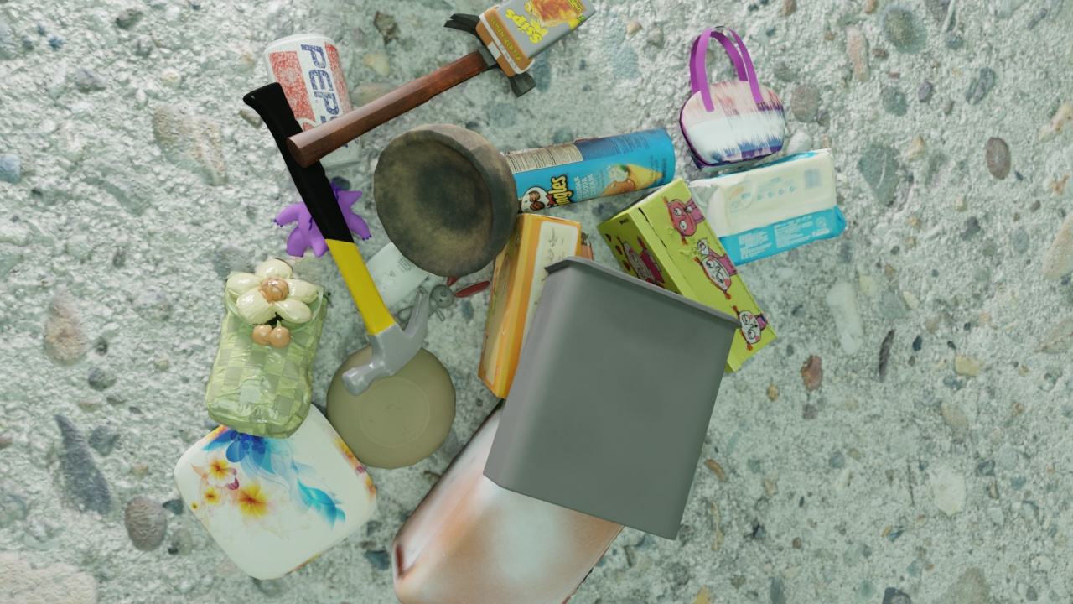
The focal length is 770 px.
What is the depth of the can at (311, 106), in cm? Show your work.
Opposite edges: (294, 34), (332, 168)
Actual size ~ 15.0 cm
Size in pixels = sqrt((332 - 294)**2 + (168 - 34)**2) = 139 px
Depth = focal length * actual size / size in pixels = 770 * 15.0 / 139 = 83.1 cm
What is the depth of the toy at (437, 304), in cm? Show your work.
Opposite edges: (397, 316), (490, 282)
Actual size ~ 11.6 cm
Size in pixels = sqrt((490 - 397)**2 + (316 - 282)**2) = 99 px
Depth = focal length * actual size / size in pixels = 770 * 11.6 / 99 = 90.2 cm
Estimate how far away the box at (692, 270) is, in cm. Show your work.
Opposite edges: (635, 202), (738, 369)
Actual size ~ 23.3 cm
Size in pixels = sqrt((738 - 635)**2 + (369 - 202)**2) = 196 px
Depth = focal length * actual size / size in pixels = 770 * 23.3 / 196 = 91.5 cm
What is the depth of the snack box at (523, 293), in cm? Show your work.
Opposite edges: (574, 221), (488, 388)
Actual size ~ 21.3 cm
Size in pixels = sqrt((574 - 488)**2 + (388 - 221)**2) = 188 px
Depth = focal length * actual size / size in pixels = 770 * 21.3 / 188 = 87.2 cm
